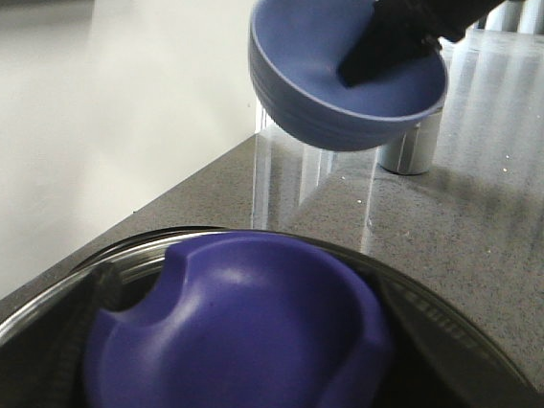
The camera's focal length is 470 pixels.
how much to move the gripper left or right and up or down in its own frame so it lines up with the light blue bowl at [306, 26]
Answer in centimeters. Shift 6.2cm to the right and 4.2cm up.
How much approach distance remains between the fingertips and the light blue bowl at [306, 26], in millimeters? 309mm or so.
